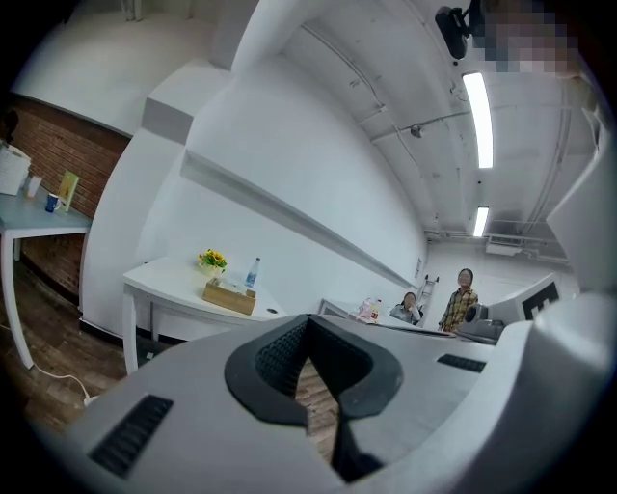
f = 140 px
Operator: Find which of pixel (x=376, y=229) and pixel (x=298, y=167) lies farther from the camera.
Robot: pixel (x=376, y=229)
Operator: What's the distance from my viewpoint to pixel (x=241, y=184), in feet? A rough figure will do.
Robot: 3
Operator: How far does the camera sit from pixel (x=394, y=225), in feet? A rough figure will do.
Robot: 7
